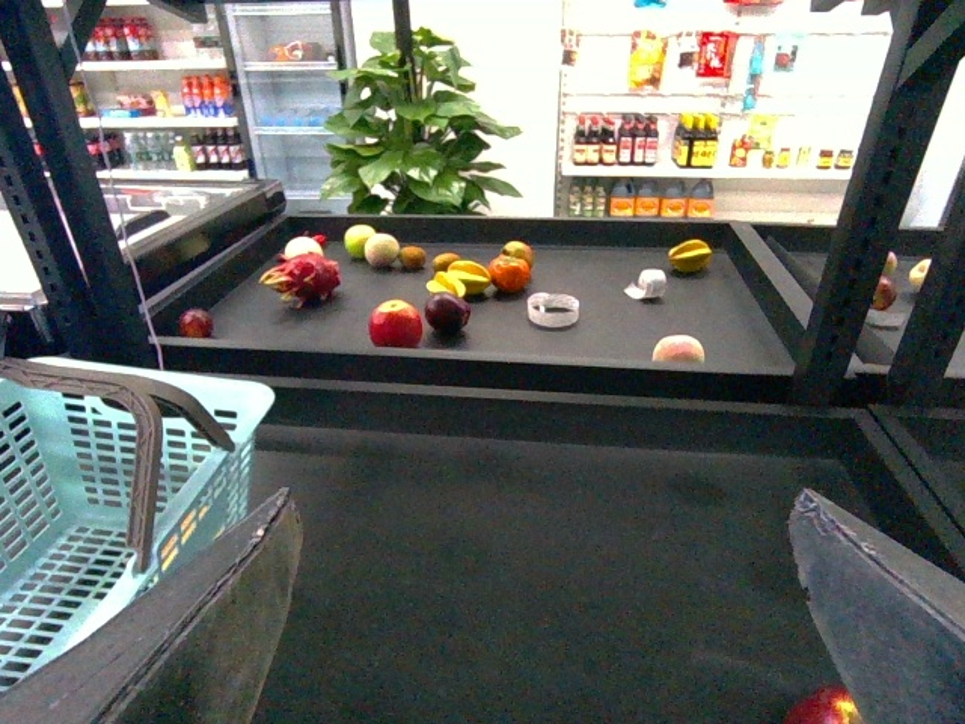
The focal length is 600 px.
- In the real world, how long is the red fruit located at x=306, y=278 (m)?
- Roughly 0.132m
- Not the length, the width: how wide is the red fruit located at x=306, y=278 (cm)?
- Roughly 9.1cm
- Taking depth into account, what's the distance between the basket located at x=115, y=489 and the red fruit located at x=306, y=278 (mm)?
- Roughly 583mm
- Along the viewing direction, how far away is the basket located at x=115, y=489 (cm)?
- Roughly 67.0cm
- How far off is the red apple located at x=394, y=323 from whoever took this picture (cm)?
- Roughly 100.4cm
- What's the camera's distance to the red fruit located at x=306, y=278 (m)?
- Roughly 1.157m
